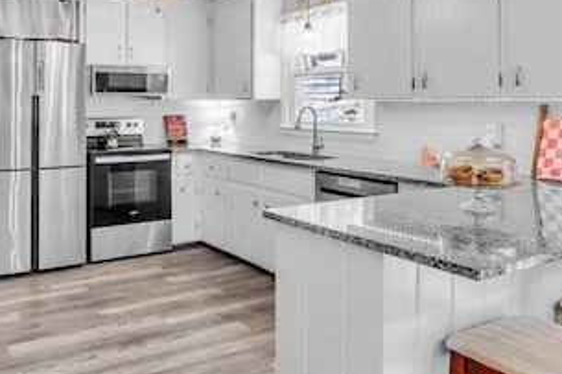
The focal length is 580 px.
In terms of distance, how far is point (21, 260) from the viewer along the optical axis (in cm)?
437

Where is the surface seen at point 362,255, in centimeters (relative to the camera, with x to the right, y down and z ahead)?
(23, 21, 188)

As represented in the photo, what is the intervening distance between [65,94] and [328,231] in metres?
3.38

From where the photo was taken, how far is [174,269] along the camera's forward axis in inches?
185

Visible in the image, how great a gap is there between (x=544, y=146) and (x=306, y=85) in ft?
7.06

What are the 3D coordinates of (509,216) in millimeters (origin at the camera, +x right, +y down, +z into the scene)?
(782, 103, 2272)

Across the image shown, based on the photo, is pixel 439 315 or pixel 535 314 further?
pixel 535 314

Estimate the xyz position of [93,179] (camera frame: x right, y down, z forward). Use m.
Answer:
(-1.59, -0.06, 4.70)

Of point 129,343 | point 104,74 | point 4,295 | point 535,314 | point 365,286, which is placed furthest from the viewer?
point 104,74

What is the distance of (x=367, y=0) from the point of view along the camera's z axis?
406cm

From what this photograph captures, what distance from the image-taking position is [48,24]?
4.44 meters

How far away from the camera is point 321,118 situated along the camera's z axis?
16.6 ft

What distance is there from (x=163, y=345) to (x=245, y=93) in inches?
104

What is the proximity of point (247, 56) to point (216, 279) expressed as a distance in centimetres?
199

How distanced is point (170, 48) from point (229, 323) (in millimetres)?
2832

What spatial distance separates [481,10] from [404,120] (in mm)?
1037

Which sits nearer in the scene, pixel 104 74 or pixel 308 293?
pixel 308 293

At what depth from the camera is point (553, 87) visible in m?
3.21

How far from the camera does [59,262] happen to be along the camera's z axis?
4.55 metres

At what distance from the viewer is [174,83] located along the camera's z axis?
17.7ft

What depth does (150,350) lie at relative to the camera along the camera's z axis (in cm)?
312

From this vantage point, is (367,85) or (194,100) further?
(194,100)

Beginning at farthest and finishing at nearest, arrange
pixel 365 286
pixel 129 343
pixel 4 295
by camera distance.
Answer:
pixel 4 295 > pixel 129 343 > pixel 365 286
